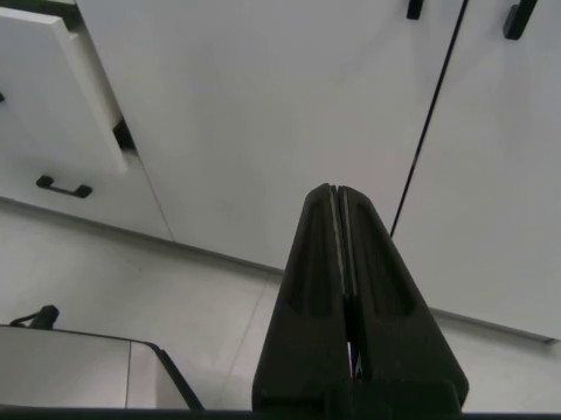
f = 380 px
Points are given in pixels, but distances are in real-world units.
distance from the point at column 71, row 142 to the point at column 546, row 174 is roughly 661 millimetres
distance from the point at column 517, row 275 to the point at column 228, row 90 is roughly 497 millimetres
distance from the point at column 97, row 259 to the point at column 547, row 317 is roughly 887 millimetres
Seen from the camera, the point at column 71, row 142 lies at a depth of 617 millimetres.
